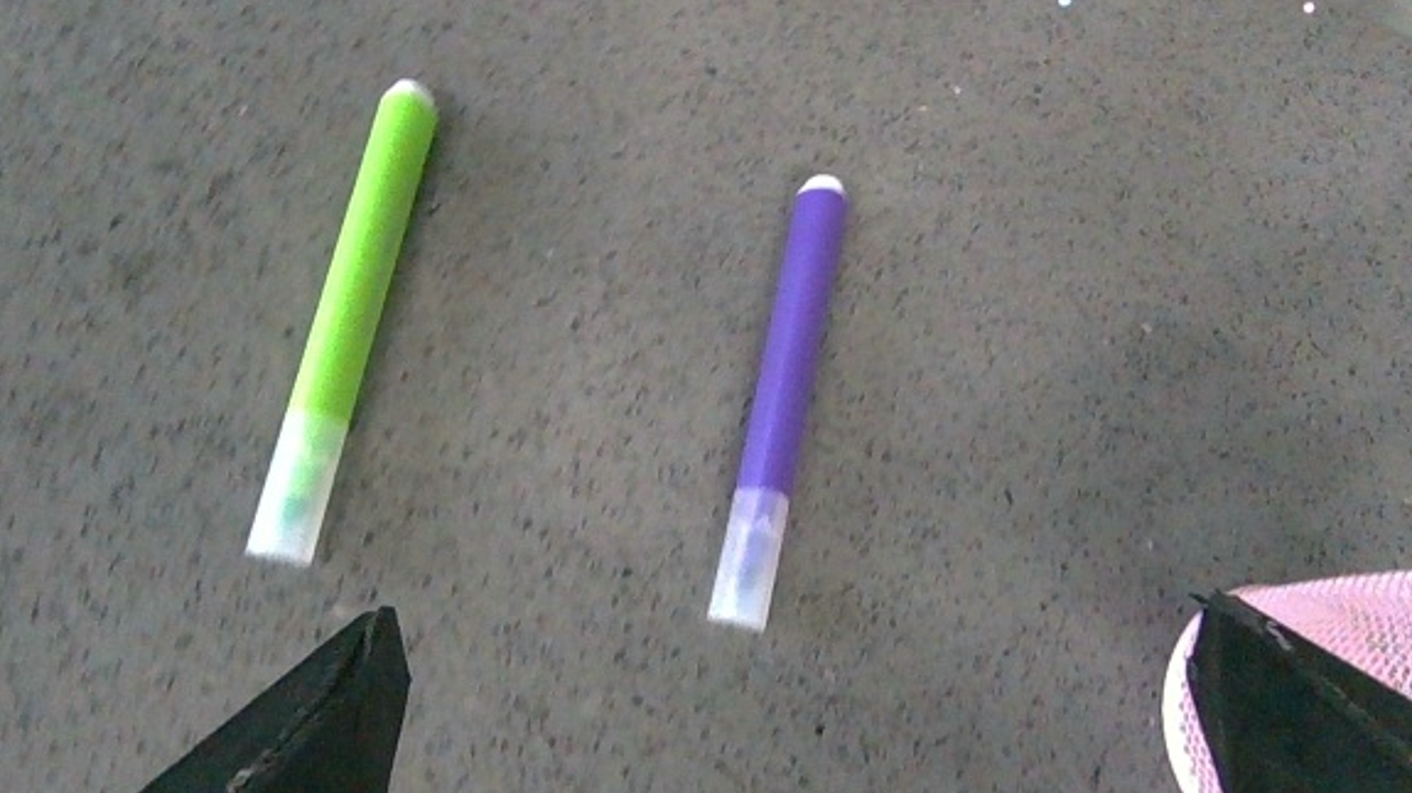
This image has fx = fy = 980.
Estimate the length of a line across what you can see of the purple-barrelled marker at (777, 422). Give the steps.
True size ~ 13.0 cm
Edge pixels: (736, 621), (828, 179)
Size in the image = sqrt((828 - 736)**2 + (621 - 179)**2) = 451 px
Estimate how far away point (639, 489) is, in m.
0.260
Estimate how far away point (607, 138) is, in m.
0.287
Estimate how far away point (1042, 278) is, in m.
0.308
